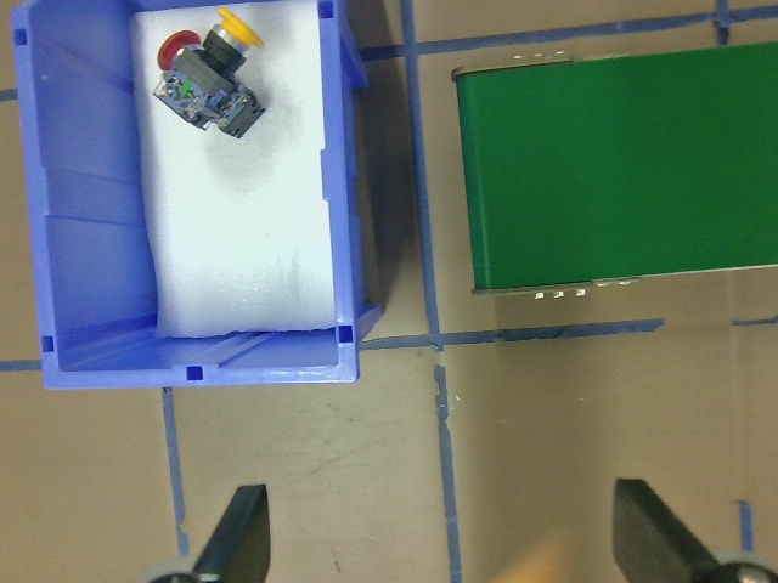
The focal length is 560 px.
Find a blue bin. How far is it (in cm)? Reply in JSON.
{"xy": [74, 218], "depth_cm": 37.4}
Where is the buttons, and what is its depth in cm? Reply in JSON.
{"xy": [208, 91], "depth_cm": 38.2}
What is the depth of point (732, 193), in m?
0.381
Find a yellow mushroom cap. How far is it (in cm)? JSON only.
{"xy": [241, 26], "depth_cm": 37.7}
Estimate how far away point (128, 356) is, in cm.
39.6
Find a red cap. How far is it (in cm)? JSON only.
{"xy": [178, 46], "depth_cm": 41.0}
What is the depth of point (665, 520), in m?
0.121
